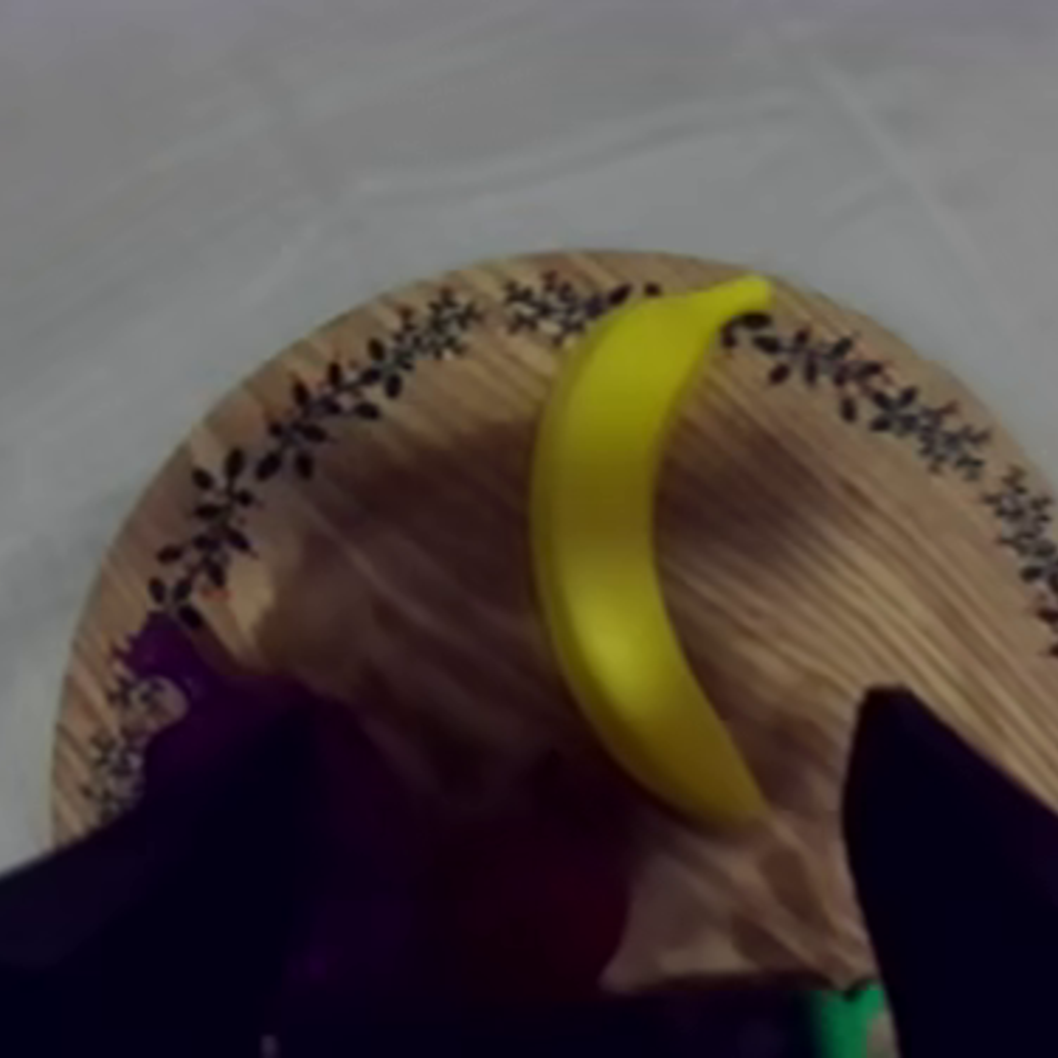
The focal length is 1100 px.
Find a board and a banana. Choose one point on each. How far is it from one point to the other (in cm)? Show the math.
Board: pixel (977, 465), depth ≈ 30.9 cm
Banana: pixel (623, 550), depth ≈ 26.5 cm
Offset in the image plane ≈ 10.6 cm
Depth offset = 30.9 − 26.5 = 4.4 cm
Straight-line distance = √(offset in the image plane² + depth offset²) = √(10.6² + 4.4²) = 11.5 cm
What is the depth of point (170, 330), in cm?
29.6
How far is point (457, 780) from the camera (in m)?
0.278
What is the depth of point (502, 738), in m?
0.282
